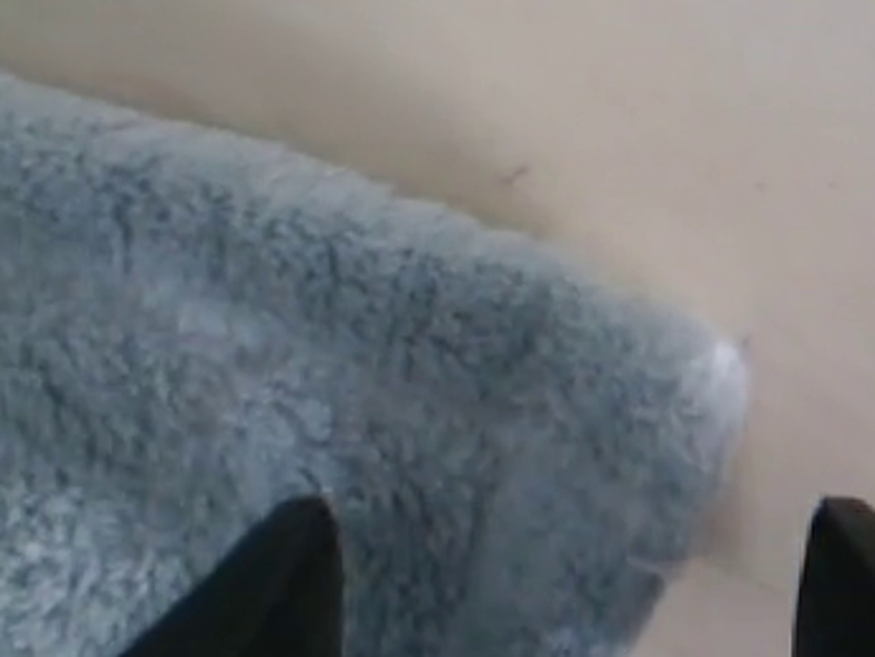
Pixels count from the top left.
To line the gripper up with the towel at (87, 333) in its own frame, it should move 4.9 centimeters left and 2.1 centimeters up.
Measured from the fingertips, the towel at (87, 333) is 5.5 centimeters away.
